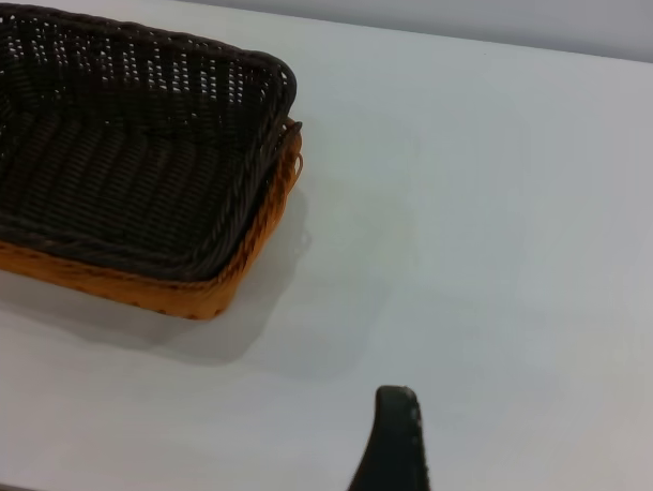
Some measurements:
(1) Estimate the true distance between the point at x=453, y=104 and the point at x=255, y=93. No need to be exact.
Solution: About 8in
